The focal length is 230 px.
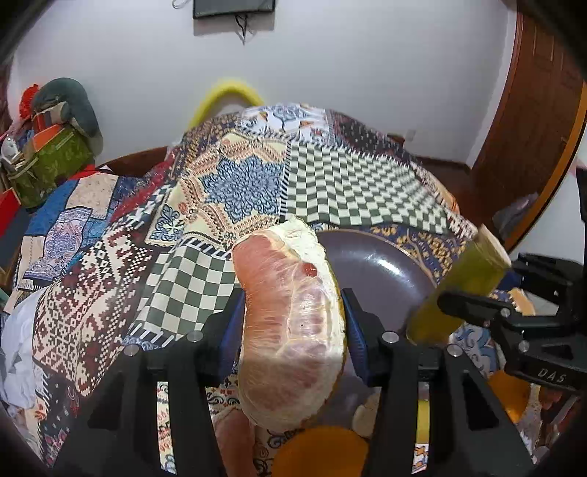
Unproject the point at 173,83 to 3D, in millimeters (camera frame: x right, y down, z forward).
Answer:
(-654, -831, 878)

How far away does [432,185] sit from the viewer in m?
0.417

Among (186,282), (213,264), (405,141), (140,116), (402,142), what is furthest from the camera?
(405,141)

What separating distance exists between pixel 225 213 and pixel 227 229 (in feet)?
0.082

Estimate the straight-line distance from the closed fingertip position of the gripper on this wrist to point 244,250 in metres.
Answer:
0.040

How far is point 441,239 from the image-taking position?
0.268 metres

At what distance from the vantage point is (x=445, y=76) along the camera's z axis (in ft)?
3.310

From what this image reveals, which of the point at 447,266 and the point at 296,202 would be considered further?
the point at 296,202

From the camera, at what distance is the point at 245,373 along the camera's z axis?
0.091 meters

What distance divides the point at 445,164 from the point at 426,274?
2066mm

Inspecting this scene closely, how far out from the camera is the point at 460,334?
16.8 centimetres

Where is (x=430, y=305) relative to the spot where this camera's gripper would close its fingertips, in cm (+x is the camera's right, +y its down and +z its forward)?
(10.0, 1.5, 0.7)

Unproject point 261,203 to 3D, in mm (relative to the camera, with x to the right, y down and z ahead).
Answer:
(-44, -45, 299)

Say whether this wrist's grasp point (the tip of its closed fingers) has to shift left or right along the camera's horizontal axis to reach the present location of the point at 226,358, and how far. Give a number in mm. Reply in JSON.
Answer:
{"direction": "left", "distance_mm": 25}

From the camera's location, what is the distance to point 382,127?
134.6cm

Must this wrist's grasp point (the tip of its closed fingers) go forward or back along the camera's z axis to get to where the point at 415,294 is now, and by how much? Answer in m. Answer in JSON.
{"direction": "forward", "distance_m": 0.065}

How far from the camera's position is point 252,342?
9.7 cm

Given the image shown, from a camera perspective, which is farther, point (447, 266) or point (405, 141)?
point (405, 141)

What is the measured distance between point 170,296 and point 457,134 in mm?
2177

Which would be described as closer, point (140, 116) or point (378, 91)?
point (140, 116)

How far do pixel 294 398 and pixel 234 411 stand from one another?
0.266 ft

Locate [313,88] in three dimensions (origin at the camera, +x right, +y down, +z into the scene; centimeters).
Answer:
(10.7, -84.9, 108.6)

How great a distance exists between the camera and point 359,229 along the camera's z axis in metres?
0.278

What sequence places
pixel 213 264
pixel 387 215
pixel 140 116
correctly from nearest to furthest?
pixel 213 264 → pixel 387 215 → pixel 140 116

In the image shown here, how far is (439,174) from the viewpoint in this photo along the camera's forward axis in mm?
1576

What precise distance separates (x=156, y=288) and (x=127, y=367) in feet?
0.462

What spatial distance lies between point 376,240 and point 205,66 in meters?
1.228
